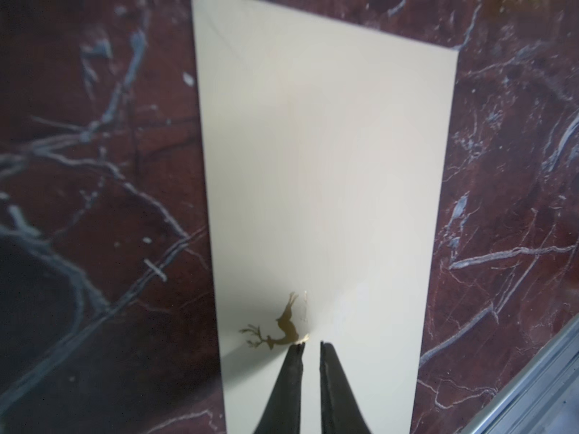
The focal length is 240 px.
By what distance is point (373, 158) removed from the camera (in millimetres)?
103

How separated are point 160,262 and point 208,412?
0.212 feet

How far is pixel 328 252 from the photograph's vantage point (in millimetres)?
106

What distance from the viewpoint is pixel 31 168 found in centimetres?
7.2

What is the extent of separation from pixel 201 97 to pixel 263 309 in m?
0.076

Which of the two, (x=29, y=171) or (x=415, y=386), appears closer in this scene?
(x=29, y=171)

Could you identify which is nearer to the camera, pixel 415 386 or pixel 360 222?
pixel 360 222

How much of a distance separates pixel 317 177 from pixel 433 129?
6.4 centimetres

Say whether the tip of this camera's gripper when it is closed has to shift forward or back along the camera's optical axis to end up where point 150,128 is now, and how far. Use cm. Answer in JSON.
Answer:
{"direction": "back", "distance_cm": 1.8}

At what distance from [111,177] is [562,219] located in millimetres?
270

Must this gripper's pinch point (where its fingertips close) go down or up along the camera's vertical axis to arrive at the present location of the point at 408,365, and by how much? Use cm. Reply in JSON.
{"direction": "down", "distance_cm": 3.3}

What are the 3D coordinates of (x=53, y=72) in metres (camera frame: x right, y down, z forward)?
(-0.061, -0.035, 0.069)

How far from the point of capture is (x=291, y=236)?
0.323 ft

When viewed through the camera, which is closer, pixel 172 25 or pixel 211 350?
pixel 172 25

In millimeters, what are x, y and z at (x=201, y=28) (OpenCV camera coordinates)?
(-26, -53, 75)

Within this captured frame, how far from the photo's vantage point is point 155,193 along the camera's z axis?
8.1cm

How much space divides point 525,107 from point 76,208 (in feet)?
0.692

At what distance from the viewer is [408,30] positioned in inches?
3.77

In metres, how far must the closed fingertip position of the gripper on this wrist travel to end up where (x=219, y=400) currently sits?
0.044

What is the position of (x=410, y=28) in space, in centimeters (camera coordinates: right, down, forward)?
(5.0, -7.3, 9.6)

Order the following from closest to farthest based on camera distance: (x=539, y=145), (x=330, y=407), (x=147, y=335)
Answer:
(x=330, y=407) → (x=147, y=335) → (x=539, y=145)

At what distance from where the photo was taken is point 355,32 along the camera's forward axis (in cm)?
8.9

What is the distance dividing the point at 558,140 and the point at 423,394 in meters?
0.177

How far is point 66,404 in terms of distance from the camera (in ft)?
0.285

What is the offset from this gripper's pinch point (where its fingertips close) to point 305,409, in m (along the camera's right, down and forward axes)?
(0.000, 0.039, 0.025)

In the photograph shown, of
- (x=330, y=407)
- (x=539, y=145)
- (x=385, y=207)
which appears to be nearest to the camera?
(x=330, y=407)

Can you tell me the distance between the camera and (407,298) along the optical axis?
12.8 cm
